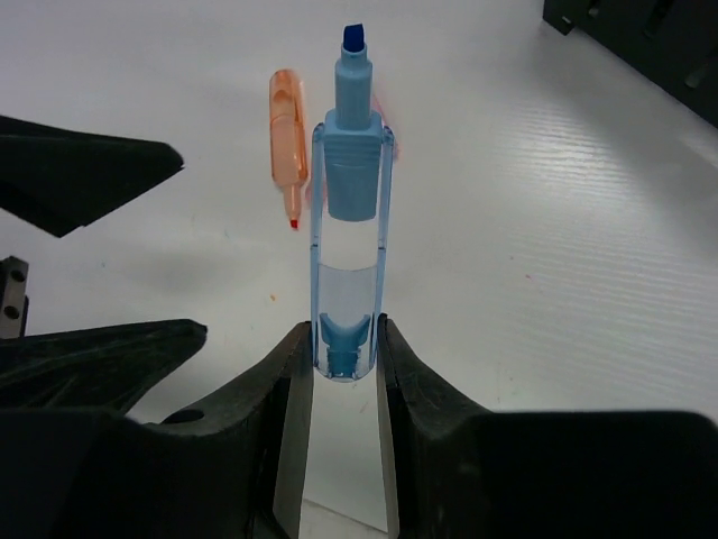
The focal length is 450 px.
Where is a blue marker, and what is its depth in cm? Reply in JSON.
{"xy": [352, 148], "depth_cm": 13.6}
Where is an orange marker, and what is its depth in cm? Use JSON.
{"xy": [290, 171], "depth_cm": 32.1}
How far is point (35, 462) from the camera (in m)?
0.031
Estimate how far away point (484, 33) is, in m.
0.288
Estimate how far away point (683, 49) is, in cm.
20.4
